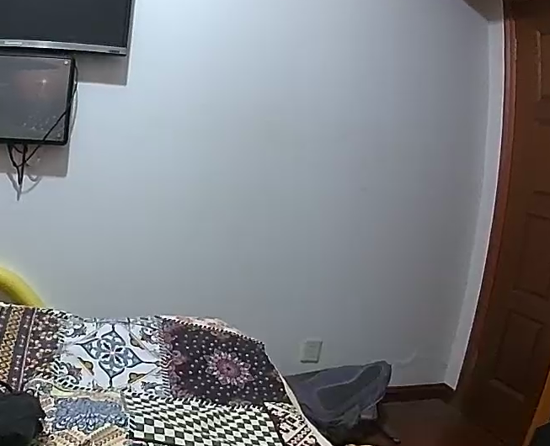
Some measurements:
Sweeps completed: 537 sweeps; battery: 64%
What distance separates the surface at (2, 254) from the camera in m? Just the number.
1.51
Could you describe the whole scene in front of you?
I see a room with a plain pale wall, two dark screens mounted at the upper left and a brown wooden door on the right. A patchwork-patterned cover is spread across the lower left. A grey bag-like item sits on the floor by the wall, below a small square wall plate.
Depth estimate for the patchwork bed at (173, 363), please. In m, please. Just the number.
0.93
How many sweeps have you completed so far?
You have asked about my completed sweeps, and the count is 537 sweeps.
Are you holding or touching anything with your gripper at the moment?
I can't see anything being held or touched by my gripper.
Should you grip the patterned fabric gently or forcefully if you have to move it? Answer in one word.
Gently
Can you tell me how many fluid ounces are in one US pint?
16 US fluid ounces
